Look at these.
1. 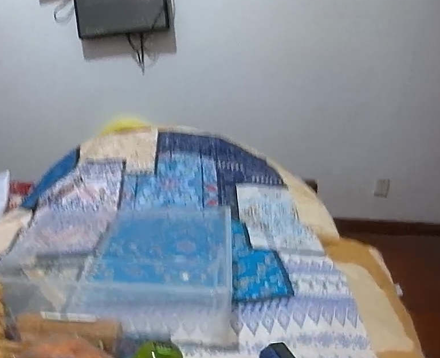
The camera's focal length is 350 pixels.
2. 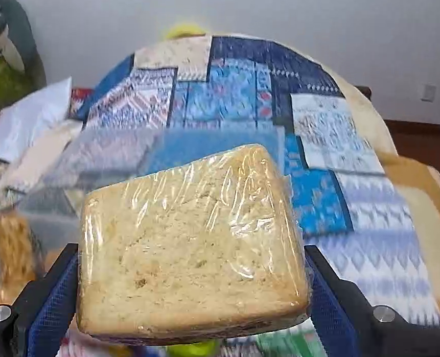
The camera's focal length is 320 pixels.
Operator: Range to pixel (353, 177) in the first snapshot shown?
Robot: About 5.6 ft.
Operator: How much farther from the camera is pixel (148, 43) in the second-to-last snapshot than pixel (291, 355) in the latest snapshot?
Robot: 4.2 ft.
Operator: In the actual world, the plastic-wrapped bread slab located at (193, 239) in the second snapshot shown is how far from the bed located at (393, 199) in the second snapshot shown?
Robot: About 1.1 ft.
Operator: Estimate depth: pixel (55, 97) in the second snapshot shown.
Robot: About 3.1 ft.
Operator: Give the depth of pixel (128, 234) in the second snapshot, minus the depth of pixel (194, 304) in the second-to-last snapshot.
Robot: -0.7 ft.
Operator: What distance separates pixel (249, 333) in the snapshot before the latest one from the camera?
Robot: About 1.1 ft.
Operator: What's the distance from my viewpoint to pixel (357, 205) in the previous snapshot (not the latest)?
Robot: About 5.8 ft.
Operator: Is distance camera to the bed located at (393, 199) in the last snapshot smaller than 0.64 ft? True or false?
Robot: False.
